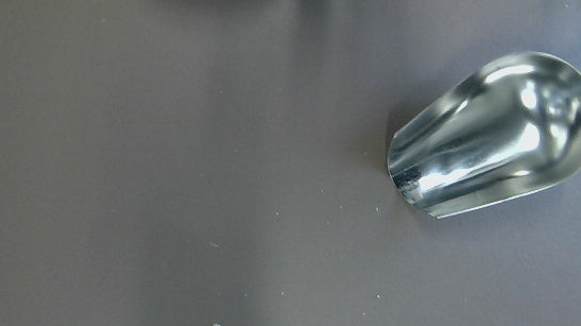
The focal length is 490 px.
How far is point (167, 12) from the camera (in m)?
0.386
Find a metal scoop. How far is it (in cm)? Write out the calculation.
Position in the image: (515, 130)
Opposite edges: (501, 59), (544, 188)
Size in pixels = sqrt((544 - 501)**2 + (188 - 59)**2) = 136 px
Physical size ~ 9.6 cm
Depth = focal length * physical size / size in pixels = 490 * 9.6 / 136 = 34.6 cm
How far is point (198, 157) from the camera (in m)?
0.370
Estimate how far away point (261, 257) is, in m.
0.362
